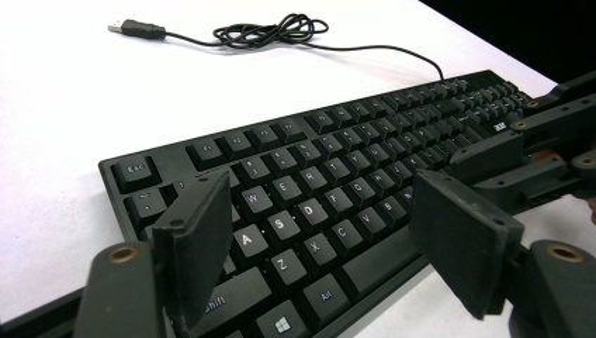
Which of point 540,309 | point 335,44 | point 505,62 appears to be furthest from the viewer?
point 505,62

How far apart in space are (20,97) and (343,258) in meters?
0.222

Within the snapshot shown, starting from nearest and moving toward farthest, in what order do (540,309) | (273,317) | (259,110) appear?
(540,309) → (273,317) → (259,110)

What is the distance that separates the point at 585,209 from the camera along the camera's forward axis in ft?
0.884

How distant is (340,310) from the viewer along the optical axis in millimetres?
137

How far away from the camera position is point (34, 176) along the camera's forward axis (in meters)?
0.159

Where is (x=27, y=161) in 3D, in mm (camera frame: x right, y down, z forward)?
(-147, -4, 164)

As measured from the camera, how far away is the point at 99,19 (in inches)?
10.79

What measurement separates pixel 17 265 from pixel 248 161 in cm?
11.2

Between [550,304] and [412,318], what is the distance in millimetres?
122

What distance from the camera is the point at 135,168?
153mm

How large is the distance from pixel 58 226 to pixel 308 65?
0.246 m

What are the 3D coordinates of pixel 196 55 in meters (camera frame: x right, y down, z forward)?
(-0.091, -0.102, 0.273)

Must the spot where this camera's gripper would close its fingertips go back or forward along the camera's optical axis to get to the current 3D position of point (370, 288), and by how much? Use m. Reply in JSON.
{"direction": "forward", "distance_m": 0.034}

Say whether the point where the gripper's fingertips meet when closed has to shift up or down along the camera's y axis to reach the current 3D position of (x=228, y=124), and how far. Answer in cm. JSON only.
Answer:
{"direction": "up", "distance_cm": 4.0}

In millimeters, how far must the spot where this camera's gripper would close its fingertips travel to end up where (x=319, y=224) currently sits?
52

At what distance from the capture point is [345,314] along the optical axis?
0.138 meters

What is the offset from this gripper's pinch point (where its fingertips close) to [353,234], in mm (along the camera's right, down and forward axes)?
(20, 27, 48)

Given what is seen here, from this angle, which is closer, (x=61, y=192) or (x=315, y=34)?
(x=61, y=192)

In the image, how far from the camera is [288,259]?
0.143 meters

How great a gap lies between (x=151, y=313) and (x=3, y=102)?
0.710 feet

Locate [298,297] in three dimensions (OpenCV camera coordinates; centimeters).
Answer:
(0.0, 5.8, 13.6)

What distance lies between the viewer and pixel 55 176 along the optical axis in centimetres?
16.2

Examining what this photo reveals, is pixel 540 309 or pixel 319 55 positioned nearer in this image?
pixel 540 309

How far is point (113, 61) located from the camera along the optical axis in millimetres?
238

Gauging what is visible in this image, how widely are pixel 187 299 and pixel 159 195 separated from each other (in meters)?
0.089

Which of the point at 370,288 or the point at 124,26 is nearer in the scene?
the point at 370,288
